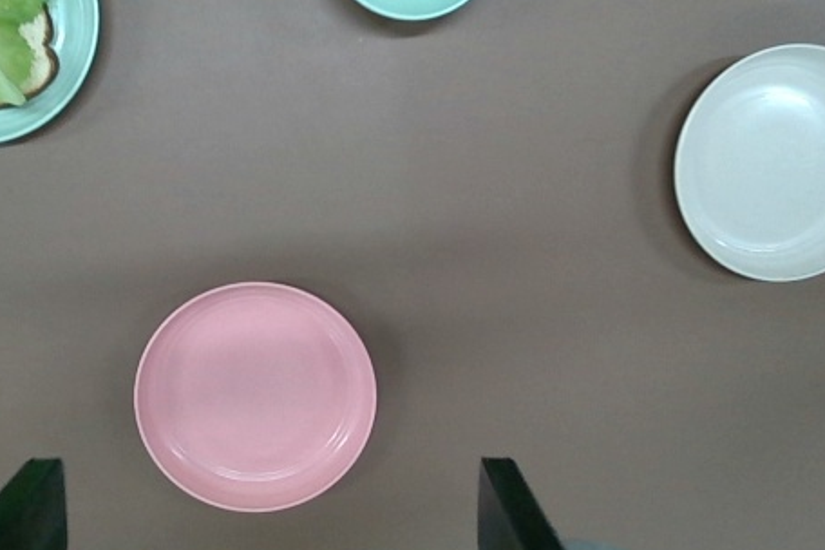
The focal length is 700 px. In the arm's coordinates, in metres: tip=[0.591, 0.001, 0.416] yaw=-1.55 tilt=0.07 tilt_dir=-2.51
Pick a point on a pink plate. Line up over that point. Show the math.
Pink plate: pixel (254, 377)
Where the gripper would land: (285, 210)
Error right in the image ≈ -0.031 m
Error up in the image ≈ -0.140 m
Image right, in the arm's axes = (cos(yaw), sin(yaw)) = (cos(-1.55), sin(-1.55)) = (0.021, -1.000)
Image up, in the arm's axes = (-sin(yaw), cos(yaw)) = (1.000, 0.021)
Move = error right × image right + error up × image up = -0.031 × (0.021, -1.000) + (-0.140) × (1.000, 0.021) = (-0.141, 0.028) m
Goal = tip + move = (0.591, 0.001) + (-0.141, 0.028) = (0.450, 0.029) m
Distance to move = √((-0.141)² + 0.028²) = 0.144 m
Lined up before the move (within 0.02 m)? 0.144 ≥ 0.02, so no
